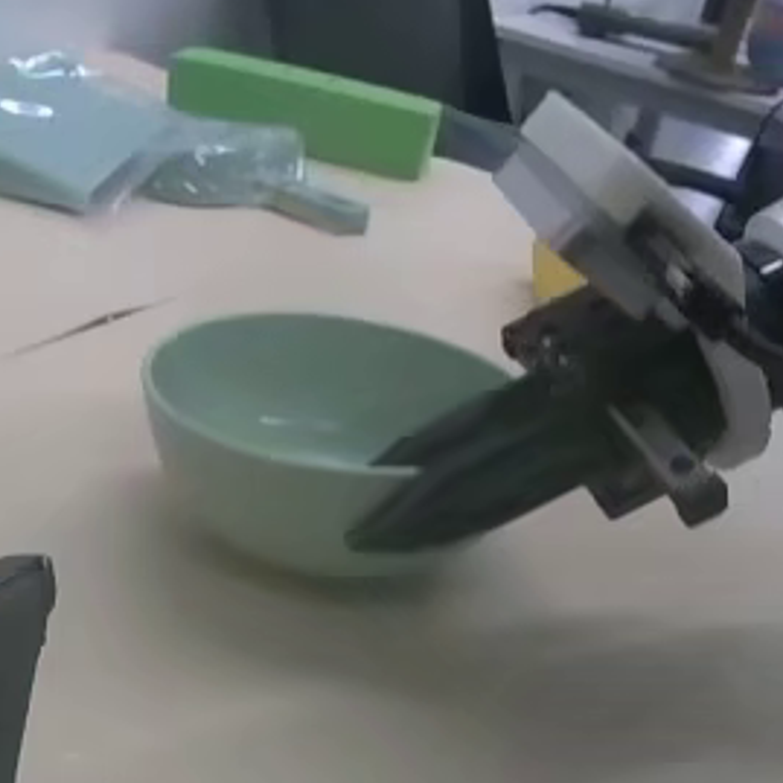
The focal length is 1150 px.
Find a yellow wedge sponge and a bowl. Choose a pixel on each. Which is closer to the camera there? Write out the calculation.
Yellow wedge sponge: at (353, 123), depth ≈ 79.5 cm
Bowl: at (277, 406), depth ≈ 40.7 cm
Depths: 40.7 < 79.5
Closer: bowl
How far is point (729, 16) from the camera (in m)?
1.458
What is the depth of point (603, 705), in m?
0.327
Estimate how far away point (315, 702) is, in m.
0.308
